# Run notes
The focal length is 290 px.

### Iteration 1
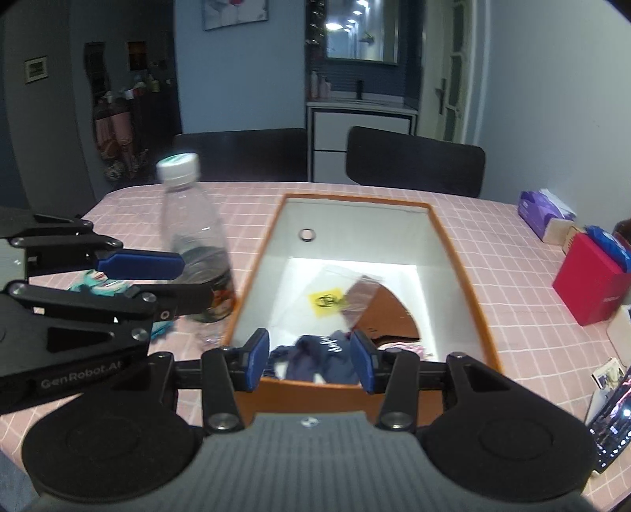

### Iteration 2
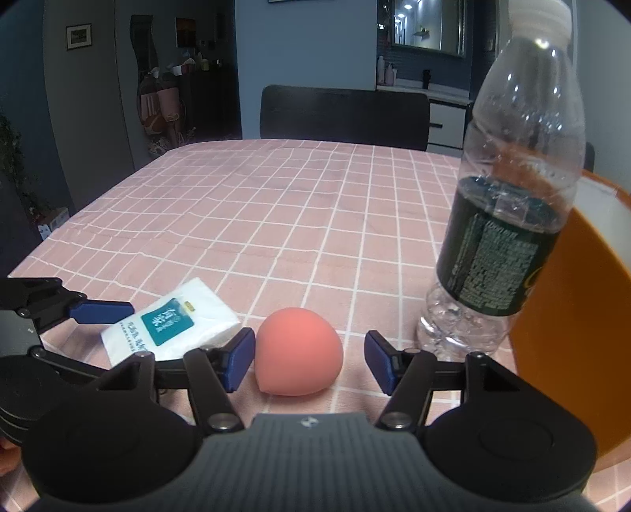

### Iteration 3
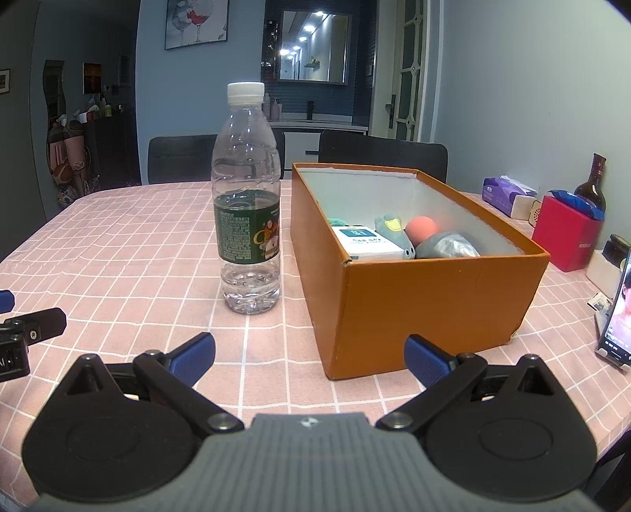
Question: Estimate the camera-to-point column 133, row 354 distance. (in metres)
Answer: 0.236 m

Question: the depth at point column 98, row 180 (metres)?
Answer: 2.391 m

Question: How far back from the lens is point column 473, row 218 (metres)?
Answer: 0.330 m

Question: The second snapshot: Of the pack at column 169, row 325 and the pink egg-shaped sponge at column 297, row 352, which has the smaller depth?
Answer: The pink egg-shaped sponge

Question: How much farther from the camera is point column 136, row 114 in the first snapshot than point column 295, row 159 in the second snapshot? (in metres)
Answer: 1.867 m

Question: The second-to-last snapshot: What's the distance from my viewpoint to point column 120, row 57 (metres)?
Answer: 1.669 m

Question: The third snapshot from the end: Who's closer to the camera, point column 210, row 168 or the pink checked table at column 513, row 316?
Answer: The pink checked table at column 513, row 316

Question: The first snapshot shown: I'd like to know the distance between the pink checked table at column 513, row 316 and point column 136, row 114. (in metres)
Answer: 3.372 m

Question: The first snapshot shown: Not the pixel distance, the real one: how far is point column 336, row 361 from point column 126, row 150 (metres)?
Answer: 3.142 m

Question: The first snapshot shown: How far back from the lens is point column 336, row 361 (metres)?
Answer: 0.302 m

